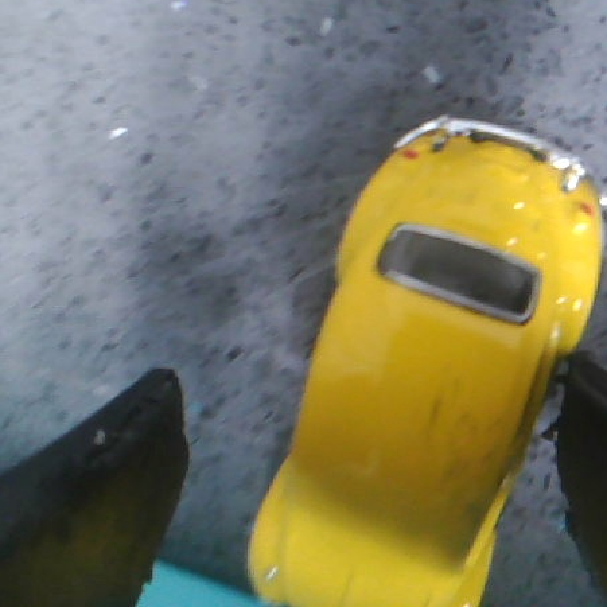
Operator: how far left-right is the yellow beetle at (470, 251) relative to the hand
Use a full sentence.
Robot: The TCP must translate sideways to align with the yellow beetle at (470, 251), by 1.6 centimeters right.
